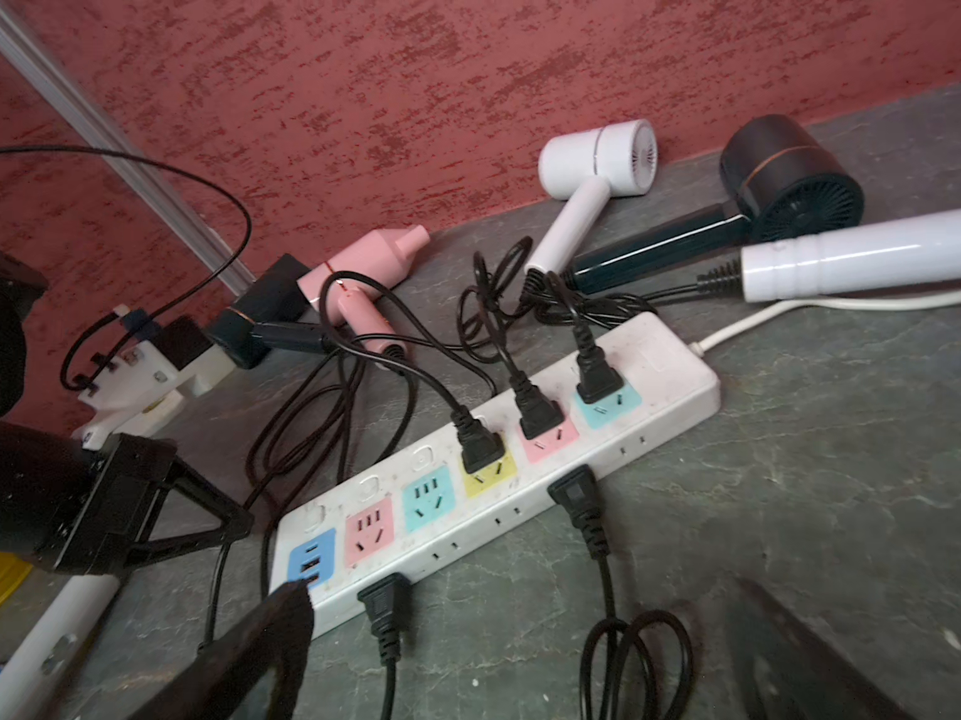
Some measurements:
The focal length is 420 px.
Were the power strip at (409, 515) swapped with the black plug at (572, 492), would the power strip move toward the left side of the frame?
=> no
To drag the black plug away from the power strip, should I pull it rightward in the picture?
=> yes
